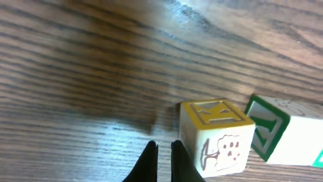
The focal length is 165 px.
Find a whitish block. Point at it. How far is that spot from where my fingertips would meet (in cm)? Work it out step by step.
Where the fingertips would meet: pixel (160, 149), depth ≈ 9.5 cm
Whitish block: pixel (217, 136), depth ≈ 7.7 cm
Ahead = object depth − fingertip depth = 7.7 − 9.5 = -1.8 cm
Right of the fingertips ≈ 2.7 cm
Down from the fingertips ≈ -1.2 cm
Total distance = √(ahead² + right² + down²) = √((-1.8)² + 2.7² + (-1.2)²) = 3.5 cm
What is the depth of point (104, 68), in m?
0.09
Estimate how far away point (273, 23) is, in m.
0.09
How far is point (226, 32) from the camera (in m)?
0.09
